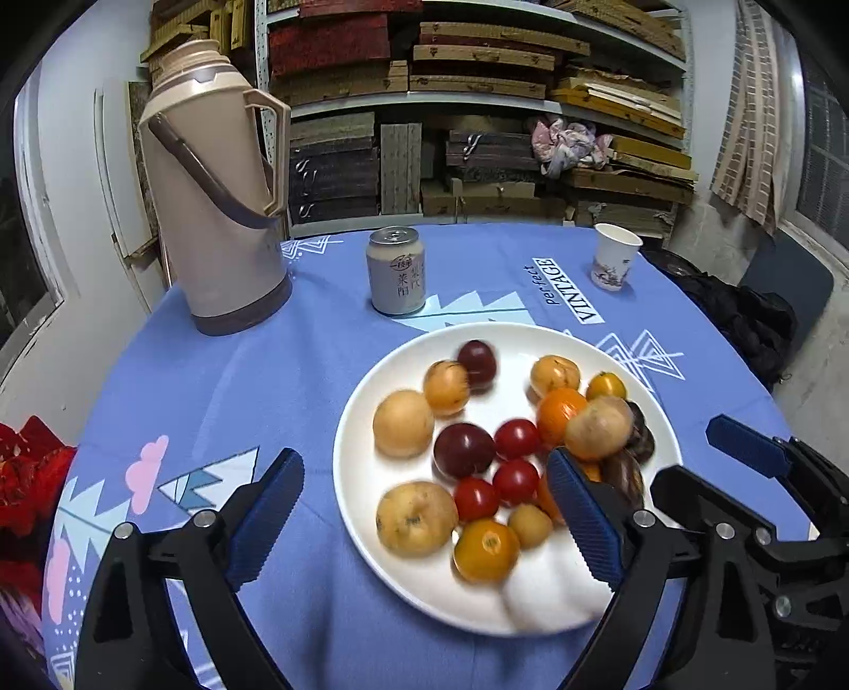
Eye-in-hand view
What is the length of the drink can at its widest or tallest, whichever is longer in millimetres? 102
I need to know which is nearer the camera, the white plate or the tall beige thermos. white plate
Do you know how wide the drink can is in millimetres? 63
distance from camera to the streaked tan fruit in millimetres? 235
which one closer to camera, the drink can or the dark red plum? dark red plum
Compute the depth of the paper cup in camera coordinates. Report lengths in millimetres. 380
